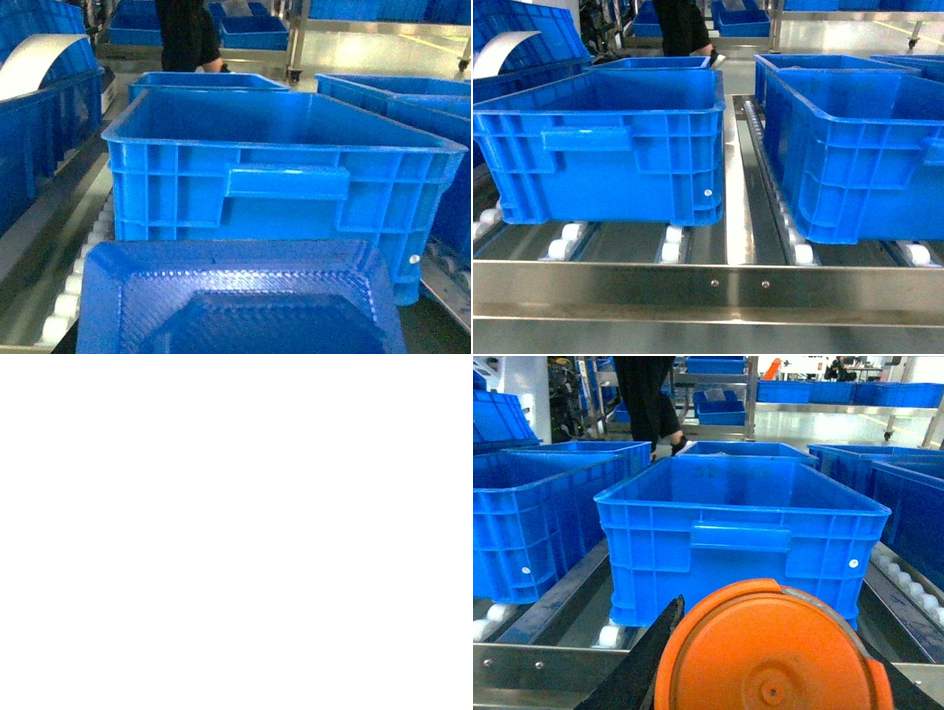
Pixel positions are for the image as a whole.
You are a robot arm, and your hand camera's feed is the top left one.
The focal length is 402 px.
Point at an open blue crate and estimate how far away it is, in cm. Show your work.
Location: (281, 160)
Opposite edges: (103, 138), (434, 215)
Size in pixels = √((434 − 103)² + (215 − 138)²) = 340 px
True size ≈ 31.0 cm
Distance from the camera = focal length × true size / size in pixels = 402 × 31.0 / 340 = 36.7 cm
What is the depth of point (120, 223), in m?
0.375
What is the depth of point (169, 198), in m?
0.358
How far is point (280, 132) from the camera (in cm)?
74.8
